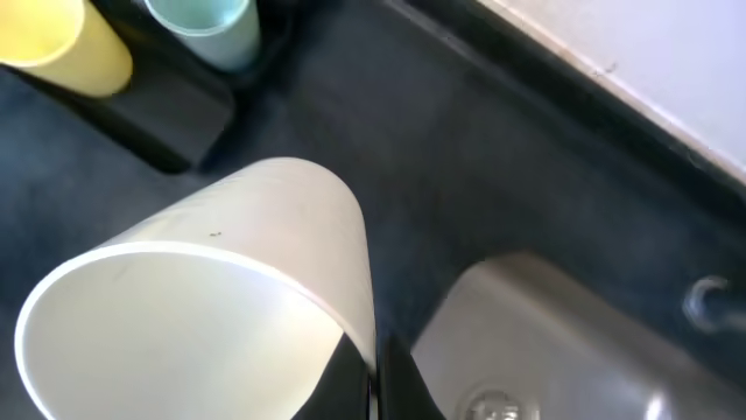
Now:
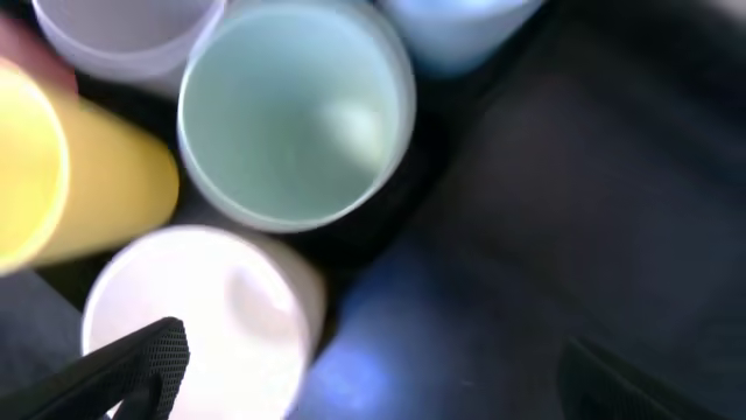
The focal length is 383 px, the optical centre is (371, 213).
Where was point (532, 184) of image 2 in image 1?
[325, 56]
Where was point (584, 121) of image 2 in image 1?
[349, 22]
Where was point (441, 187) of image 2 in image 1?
[277, 60]
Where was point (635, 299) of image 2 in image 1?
[387, 112]
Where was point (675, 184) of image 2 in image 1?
[398, 52]
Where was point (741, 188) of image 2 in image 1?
[430, 52]
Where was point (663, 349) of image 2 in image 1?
[405, 137]
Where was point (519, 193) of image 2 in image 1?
[319, 60]
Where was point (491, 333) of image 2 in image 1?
[312, 137]
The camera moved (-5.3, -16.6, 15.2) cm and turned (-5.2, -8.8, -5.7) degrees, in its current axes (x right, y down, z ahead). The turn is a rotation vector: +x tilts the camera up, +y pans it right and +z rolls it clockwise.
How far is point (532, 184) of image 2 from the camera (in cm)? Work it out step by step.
In image 1: (325, 56)
Lens distortion: small
With the camera's turn undone = (325, 56) rotated by (5.2, 8.8, 5.7) degrees = (401, 13)
Disparity in y = 13 − 184 = -171 px
Pixels from centre = 13 − 213 = -200 px
Depth = (focal length × move down − pixels from centre × move ahead) ÷ disparity = (383 × (-16.6) − (-200) × 15.2) ÷ (-171) = (-6357.8 − (-3040)) ÷ (-171) = -3317.8 ÷ (-171) = 19.4 cm
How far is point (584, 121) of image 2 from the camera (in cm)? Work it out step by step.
In image 1: (349, 22)
Lens distortion: small
With the camera's turn undone = (349, 22) rotated by (5.2, 8.8, 5.7) degrees = (430, -23)
Disparity in x = 430 − 584 = -154 px
Pixels from centre = 430 − 371 = 59 px
Depth = (focal length × move right − pixels from centre × move ahead) ÷ disparity = (383 × (-5.3) − 59 × 15.2) ÷ (-154) = (-2029.9 − 896.8) ÷ (-154) = -2926.7 ÷ (-154) = 19.0 cm
